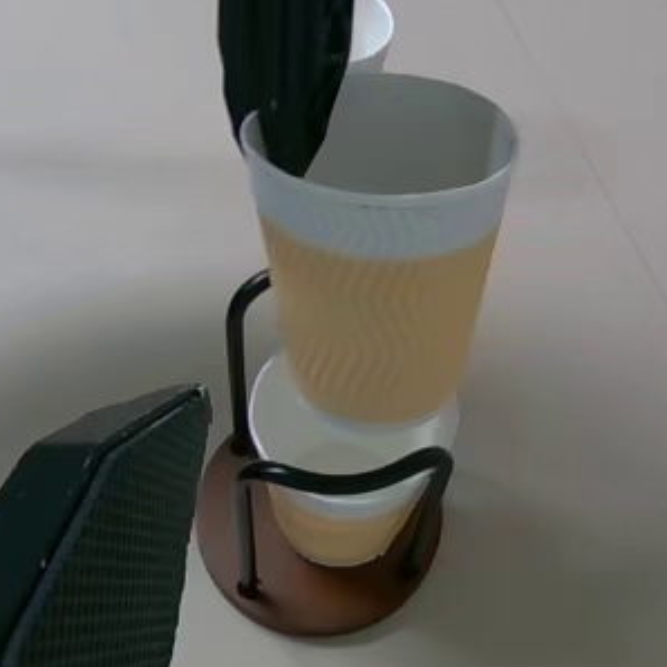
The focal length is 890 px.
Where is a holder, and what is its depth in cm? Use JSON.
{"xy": [307, 598], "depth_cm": 34.7}
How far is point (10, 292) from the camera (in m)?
0.417
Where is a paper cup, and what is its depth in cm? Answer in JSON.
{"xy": [381, 240], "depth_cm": 21.2}
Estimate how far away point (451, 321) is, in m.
0.246
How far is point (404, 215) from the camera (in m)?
0.207
